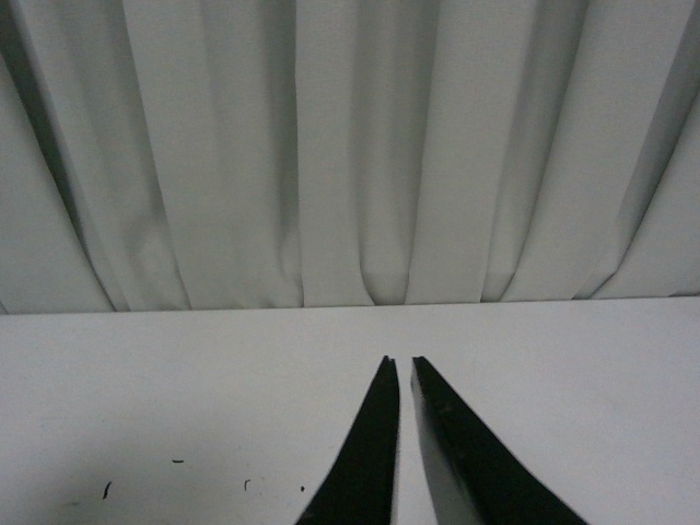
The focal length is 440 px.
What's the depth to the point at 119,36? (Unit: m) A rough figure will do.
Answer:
0.38 meters
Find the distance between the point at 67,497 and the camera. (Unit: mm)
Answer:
347 millimeters
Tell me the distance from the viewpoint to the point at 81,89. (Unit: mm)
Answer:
391 millimeters
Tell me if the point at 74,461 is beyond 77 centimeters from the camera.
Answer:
no
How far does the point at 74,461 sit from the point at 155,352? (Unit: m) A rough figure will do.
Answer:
0.14 meters
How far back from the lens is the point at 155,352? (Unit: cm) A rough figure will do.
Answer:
49 centimeters
